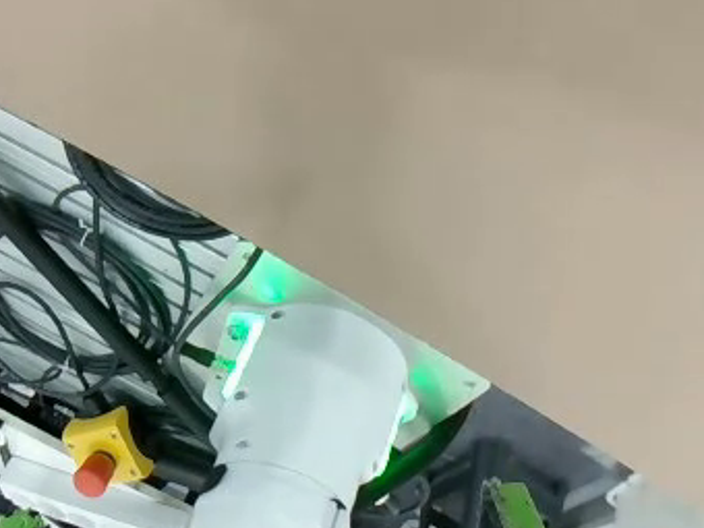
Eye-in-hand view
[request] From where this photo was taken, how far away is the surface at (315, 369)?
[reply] Its depth is about 22.5in.
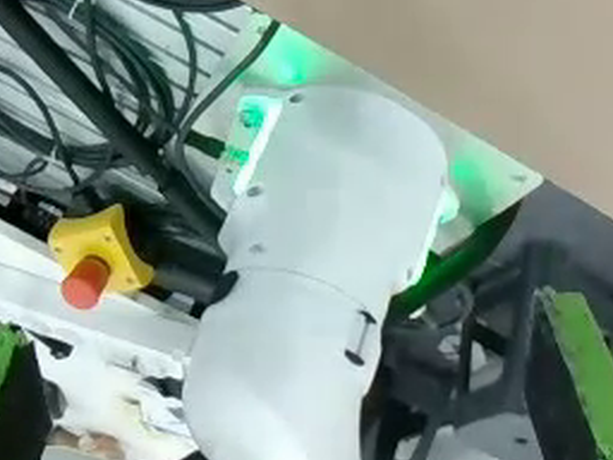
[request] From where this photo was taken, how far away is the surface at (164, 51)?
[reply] Its depth is about 25.1in.
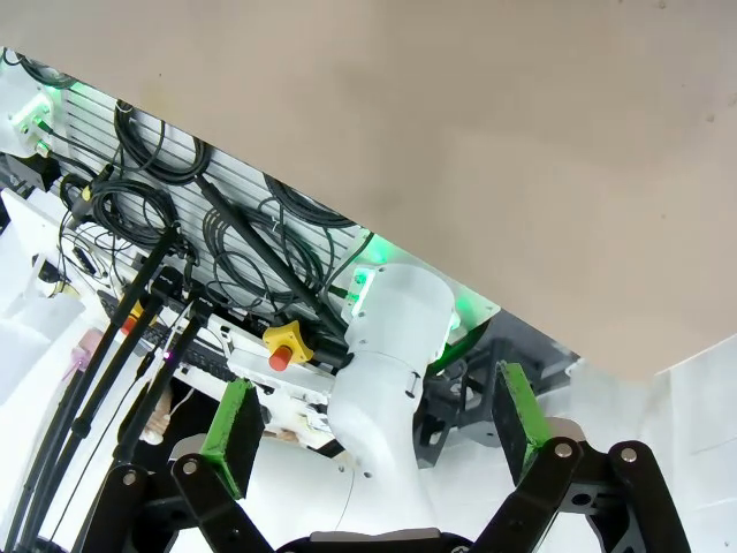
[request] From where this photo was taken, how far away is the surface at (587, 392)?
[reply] Its depth is about 64.3in.
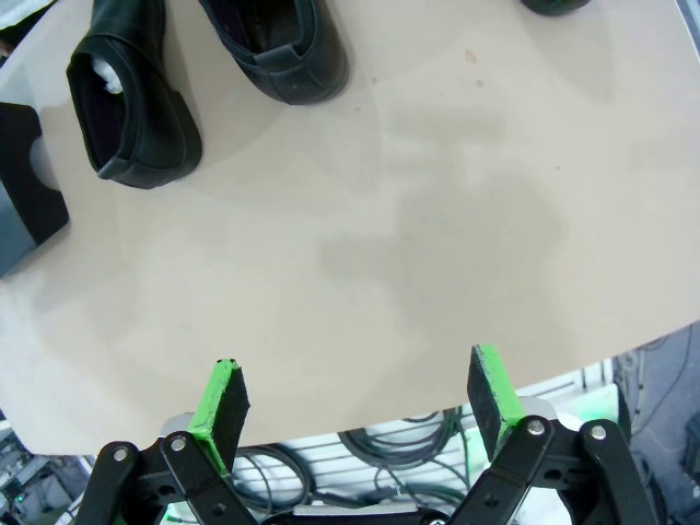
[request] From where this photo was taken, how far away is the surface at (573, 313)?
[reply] Its depth is about 12.0in.
